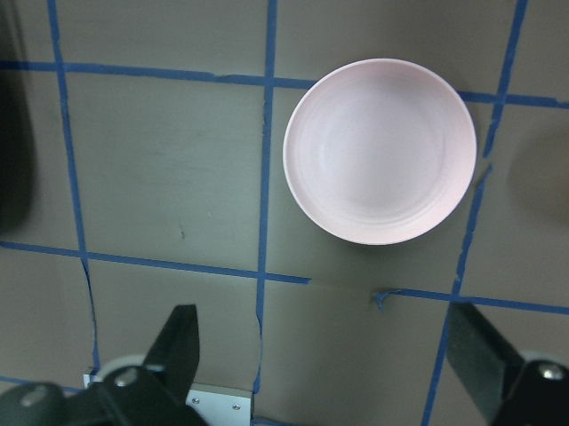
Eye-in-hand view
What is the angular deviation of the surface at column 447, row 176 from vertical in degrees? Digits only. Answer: 50
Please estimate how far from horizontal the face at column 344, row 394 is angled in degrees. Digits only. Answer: 0
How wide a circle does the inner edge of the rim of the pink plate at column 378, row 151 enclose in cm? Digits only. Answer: 19
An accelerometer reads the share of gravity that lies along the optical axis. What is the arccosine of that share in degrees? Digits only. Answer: 21
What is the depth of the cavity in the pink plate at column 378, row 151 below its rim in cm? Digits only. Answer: 2
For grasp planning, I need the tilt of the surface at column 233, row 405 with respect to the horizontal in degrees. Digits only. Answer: 1
